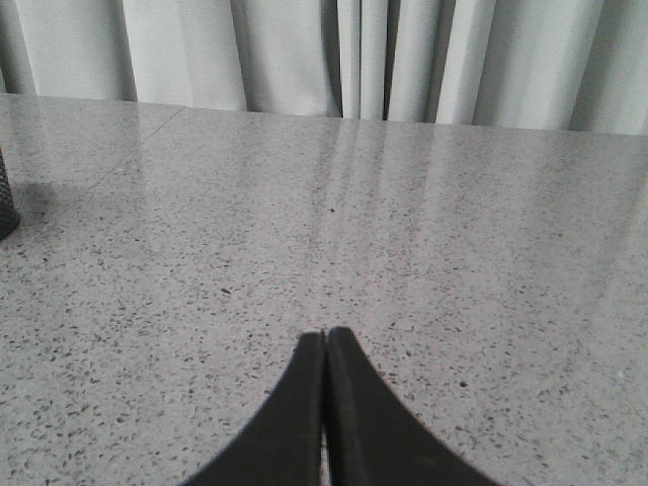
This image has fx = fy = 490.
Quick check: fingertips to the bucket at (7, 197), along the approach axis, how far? About 196 mm.
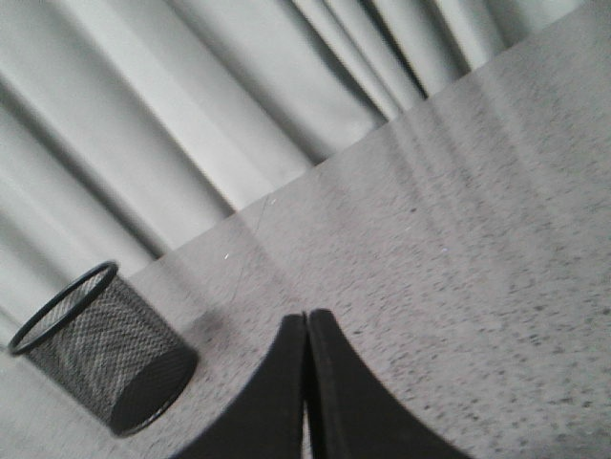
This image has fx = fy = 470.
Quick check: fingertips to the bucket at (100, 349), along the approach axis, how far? About 164 mm.
